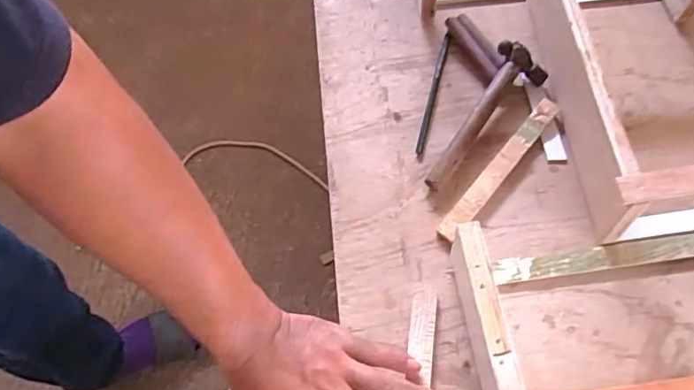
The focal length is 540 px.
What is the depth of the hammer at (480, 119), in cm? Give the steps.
Opposite edges: (539, 65), (424, 182)
True size across the line of sight ≈ 17.0 cm
Size in pixels = √((539 − 424)² + (182 − 65)²) = 164 px
Depth = focal length × true size / size in pixels = 540 × 17.0 / 164 = 56.0 cm
